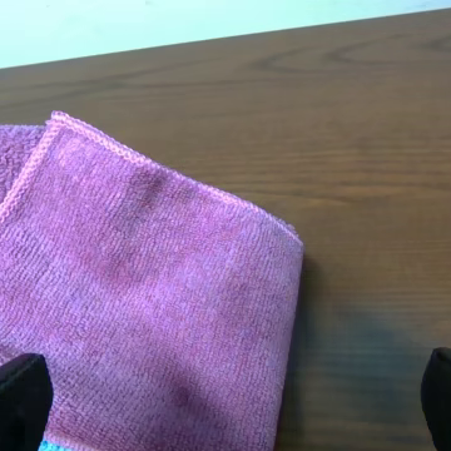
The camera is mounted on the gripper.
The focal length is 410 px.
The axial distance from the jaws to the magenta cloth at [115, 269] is 76 mm.
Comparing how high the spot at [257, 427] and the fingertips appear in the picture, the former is lower.
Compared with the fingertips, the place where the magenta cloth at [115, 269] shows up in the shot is higher.
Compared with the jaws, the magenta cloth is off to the left.
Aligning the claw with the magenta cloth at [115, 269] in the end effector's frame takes 47 mm left and 20 mm down.
